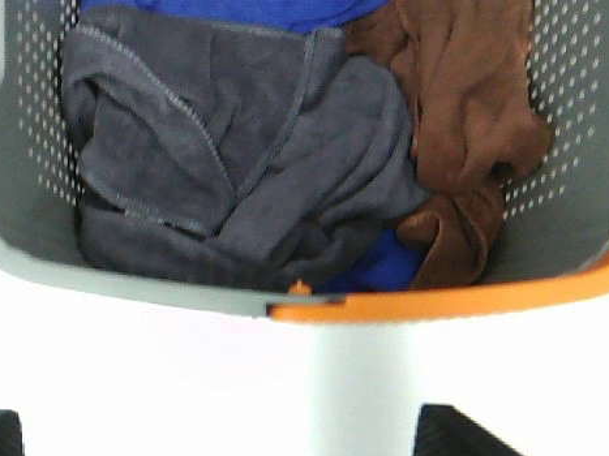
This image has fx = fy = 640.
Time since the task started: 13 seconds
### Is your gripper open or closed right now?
My gripper is open.

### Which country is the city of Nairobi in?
Nairobi is in Kenya.

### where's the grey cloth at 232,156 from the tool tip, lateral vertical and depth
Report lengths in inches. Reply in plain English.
Estimate: 0.5 inches to the right, 0.4 inches up and 10.5 inches forward.

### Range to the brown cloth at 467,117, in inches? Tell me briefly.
I'd estimate 12.8 inches.

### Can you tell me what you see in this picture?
I see a grey basket with small holes in its sides and an orange section on its rim, holding dark grey, brown and blue cloths, with a white surface in front of it.

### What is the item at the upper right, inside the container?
A brown cloth

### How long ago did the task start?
The task started 13 seconds ago.

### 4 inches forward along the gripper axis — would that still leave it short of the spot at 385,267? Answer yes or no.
yes

